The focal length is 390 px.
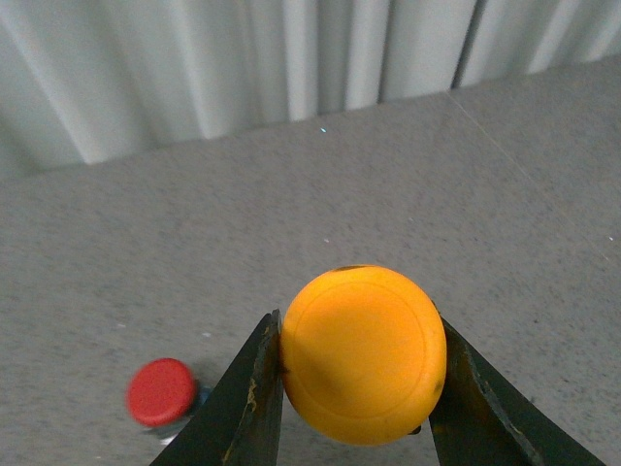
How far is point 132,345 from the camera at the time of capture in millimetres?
317

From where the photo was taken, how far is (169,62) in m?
0.426

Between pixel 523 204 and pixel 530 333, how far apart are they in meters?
0.157

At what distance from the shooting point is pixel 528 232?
15.29 inches

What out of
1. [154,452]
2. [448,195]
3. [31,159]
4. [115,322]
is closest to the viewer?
[154,452]

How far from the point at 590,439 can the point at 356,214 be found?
263 millimetres

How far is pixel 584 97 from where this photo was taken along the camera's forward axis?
0.553 m

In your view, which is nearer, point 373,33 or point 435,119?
point 373,33

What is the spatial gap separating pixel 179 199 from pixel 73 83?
0.157 metres

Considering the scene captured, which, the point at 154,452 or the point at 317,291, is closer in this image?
the point at 317,291

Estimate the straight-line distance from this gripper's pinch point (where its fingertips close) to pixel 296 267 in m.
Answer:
0.266

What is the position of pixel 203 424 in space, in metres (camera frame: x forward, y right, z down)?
(0.063, -0.018, 0.031)

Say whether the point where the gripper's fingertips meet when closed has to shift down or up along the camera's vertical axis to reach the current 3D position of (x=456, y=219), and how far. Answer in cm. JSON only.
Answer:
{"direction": "up", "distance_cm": 4.1}

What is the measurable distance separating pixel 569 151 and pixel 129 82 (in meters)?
0.529

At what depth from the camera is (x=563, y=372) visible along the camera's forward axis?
29.8 cm

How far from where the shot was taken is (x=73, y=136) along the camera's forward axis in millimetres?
436

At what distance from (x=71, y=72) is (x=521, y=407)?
1.544 ft

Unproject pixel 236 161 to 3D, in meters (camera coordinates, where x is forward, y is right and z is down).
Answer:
(0.469, -0.090, -0.093)

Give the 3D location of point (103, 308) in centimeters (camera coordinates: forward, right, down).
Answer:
(33.9, -18.3, 6.1)

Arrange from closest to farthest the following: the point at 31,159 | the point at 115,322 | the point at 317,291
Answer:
the point at 317,291, the point at 115,322, the point at 31,159

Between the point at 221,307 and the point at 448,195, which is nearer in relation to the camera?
the point at 221,307

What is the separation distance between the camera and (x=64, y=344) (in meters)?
0.318

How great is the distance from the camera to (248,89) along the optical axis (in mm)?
485

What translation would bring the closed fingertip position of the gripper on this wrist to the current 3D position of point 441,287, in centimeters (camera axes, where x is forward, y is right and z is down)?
(24.7, 10.9, 2.3)

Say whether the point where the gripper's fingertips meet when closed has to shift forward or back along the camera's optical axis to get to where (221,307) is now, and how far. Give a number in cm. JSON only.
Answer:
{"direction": "forward", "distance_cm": 23.7}

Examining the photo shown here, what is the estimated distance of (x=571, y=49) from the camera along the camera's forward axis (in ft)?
1.985

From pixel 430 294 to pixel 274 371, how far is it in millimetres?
294
